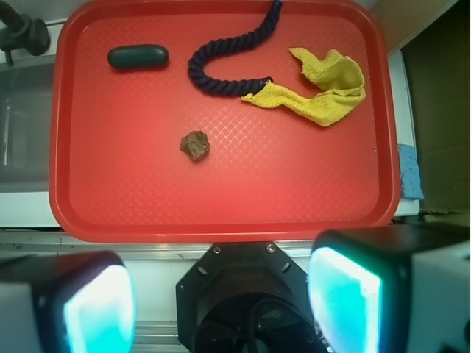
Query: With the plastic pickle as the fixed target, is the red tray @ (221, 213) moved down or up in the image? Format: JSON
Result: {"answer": "up"}
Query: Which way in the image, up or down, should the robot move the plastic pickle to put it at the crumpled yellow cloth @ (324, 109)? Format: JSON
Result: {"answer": "down"}
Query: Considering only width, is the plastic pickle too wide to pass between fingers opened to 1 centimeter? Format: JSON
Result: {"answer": true}
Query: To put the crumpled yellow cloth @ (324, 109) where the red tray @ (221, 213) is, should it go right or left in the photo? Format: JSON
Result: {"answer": "left"}
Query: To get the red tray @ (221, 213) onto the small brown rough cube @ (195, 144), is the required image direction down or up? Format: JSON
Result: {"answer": "up"}
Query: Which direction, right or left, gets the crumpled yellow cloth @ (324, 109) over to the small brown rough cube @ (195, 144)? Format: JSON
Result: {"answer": "left"}
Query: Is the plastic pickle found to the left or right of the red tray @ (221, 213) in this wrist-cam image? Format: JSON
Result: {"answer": "left"}
